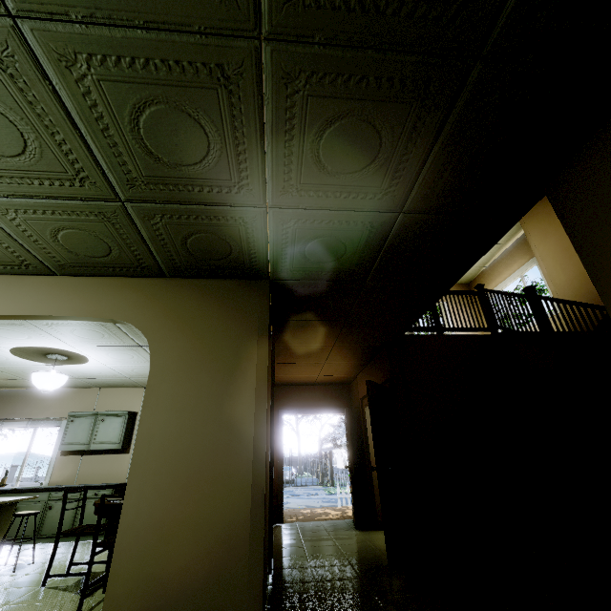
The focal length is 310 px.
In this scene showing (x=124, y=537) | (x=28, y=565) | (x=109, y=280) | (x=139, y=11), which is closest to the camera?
(x=139, y=11)

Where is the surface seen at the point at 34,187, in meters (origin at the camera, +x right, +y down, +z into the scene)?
(-1.77, -0.77, 1.99)

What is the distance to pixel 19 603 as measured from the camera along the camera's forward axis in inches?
117

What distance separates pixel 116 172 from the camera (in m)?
1.91

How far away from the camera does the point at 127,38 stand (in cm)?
131

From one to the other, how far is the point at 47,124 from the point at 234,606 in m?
3.08

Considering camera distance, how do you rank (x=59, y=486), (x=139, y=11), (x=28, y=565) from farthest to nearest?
(x=59, y=486), (x=28, y=565), (x=139, y=11)

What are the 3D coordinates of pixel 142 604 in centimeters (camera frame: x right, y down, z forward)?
(-104, 191, 195)

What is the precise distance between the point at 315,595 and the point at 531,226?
735 cm

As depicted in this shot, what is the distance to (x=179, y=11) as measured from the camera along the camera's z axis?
124cm

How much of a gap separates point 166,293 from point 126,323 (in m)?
0.43

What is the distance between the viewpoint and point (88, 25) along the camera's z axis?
127cm

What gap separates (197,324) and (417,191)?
2.15 m

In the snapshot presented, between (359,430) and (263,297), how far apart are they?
4911 mm

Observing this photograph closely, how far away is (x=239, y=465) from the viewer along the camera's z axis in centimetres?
234

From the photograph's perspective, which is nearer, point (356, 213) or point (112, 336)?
point (356, 213)

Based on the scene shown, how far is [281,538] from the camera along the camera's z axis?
5062 millimetres

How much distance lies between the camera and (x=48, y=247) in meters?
2.54

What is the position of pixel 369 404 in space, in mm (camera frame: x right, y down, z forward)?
(879, 1348, 4168)

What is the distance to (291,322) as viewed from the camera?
13.4 feet

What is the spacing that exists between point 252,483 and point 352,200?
222 cm

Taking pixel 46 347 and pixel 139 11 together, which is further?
pixel 46 347
